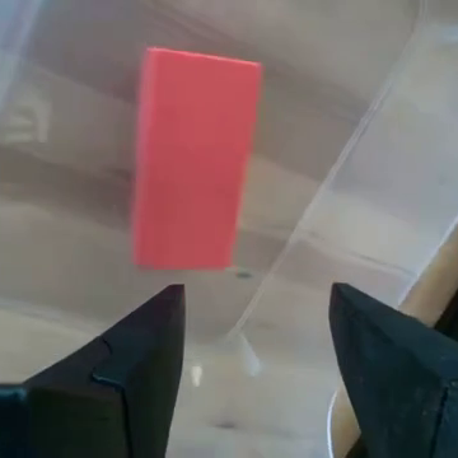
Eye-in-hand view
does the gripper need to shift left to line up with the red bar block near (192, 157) yes
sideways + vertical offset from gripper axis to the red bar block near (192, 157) The in-plane displacement from the gripper axis to the red bar block near (192, 157) amounts to 1.9 centimeters left and 3.5 centimeters up.
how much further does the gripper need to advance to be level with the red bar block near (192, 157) The red bar block near (192, 157) is 1.7 centimeters ahead.
